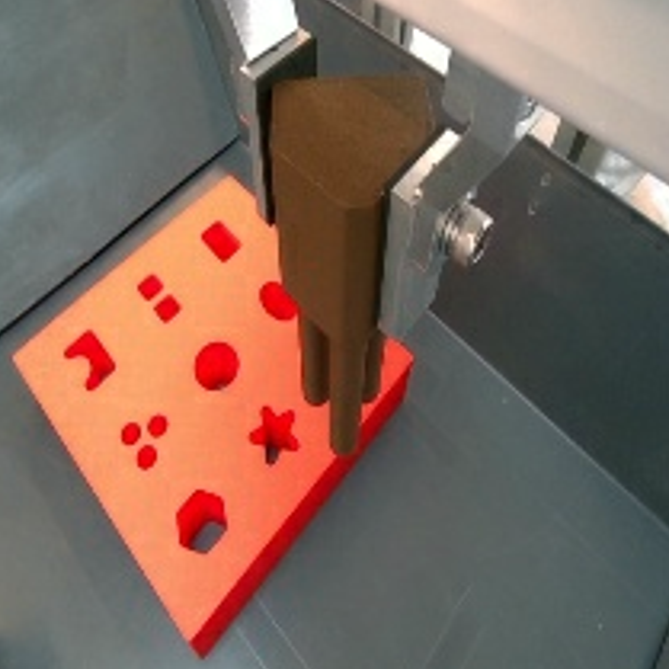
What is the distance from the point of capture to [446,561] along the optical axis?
38.3 centimetres

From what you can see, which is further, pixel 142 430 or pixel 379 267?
pixel 142 430

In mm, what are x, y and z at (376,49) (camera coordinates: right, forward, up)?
(34, 411, 174)

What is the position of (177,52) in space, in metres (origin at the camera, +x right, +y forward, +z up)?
(-0.171, 0.540, 0.230)

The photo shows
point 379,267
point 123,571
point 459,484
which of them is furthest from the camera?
point 459,484

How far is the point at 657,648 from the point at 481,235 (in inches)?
14.87

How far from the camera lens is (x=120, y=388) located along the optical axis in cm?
37.7

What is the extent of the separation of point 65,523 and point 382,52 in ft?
1.24

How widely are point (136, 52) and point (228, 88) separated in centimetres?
10.2

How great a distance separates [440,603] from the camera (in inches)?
14.54

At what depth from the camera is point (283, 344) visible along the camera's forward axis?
0.40 meters

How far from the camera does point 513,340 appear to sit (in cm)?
43.6

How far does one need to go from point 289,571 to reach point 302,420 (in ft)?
0.28

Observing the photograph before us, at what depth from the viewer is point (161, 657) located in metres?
0.34

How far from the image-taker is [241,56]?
0.13m

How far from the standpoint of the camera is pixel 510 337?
0.44m

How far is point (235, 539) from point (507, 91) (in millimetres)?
293

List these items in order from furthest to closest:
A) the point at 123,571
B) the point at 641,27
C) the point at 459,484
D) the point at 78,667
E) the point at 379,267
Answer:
the point at 459,484 → the point at 123,571 → the point at 78,667 → the point at 379,267 → the point at 641,27

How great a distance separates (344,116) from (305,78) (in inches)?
0.61

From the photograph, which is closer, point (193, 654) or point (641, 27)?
point (641, 27)

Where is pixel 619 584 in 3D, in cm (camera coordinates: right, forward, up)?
(21.7, 38.4, -14.3)

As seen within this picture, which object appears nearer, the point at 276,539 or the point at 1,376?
the point at 276,539

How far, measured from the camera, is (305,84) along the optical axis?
0.421 ft
